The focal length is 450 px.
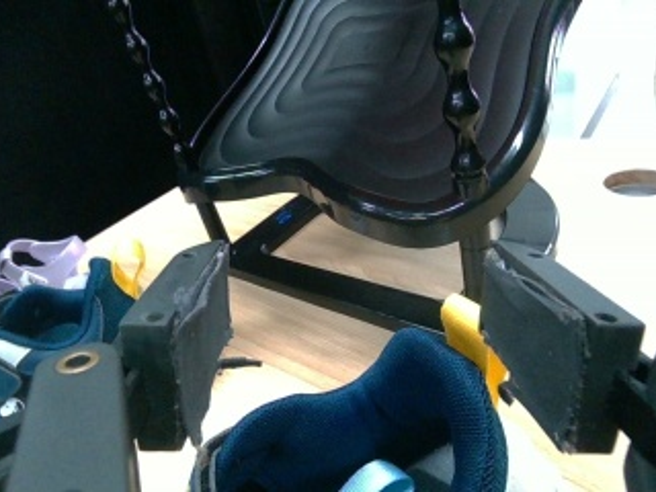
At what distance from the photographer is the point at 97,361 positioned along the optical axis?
6.4 cm

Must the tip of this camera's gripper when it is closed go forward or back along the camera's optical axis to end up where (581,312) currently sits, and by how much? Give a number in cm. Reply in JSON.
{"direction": "back", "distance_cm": 4.1}

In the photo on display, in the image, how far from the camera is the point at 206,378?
0.084 meters

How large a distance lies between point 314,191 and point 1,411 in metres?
0.224

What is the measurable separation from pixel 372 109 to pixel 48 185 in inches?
43.06

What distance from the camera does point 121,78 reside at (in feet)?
3.886

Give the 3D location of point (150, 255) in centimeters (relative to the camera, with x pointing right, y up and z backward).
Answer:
(-19.7, -1.0, -49.1)

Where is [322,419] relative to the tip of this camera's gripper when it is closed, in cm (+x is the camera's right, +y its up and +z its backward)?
(-0.8, -5.9, -5.5)

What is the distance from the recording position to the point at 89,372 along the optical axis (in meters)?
0.062

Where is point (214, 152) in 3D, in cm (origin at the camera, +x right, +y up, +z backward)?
(-9.5, 7.8, -37.1)

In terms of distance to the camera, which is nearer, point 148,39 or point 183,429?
point 183,429

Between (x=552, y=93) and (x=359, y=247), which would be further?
(x=359, y=247)

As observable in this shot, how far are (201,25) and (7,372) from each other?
1.368 meters

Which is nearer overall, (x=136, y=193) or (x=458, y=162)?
(x=458, y=162)

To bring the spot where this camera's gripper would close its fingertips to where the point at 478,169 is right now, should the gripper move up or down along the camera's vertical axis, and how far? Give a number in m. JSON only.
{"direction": "up", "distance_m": 0.042}

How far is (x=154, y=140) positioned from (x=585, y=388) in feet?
4.494

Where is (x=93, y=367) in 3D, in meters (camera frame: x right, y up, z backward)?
(-0.034, -0.018, -0.063)

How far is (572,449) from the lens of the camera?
0.075 m

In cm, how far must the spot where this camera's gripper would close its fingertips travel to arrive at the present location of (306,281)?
24.6

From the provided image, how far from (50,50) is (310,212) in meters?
0.979

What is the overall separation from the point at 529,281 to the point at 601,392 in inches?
0.88

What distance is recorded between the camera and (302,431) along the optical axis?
0.540 feet

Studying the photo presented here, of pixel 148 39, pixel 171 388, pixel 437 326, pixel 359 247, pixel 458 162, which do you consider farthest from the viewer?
pixel 148 39

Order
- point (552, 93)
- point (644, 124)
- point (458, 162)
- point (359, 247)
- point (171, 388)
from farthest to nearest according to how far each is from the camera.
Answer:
1. point (644, 124)
2. point (359, 247)
3. point (552, 93)
4. point (458, 162)
5. point (171, 388)

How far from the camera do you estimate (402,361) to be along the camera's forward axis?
155 mm

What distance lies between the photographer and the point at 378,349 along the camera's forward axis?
293mm

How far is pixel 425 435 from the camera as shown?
0.172 metres
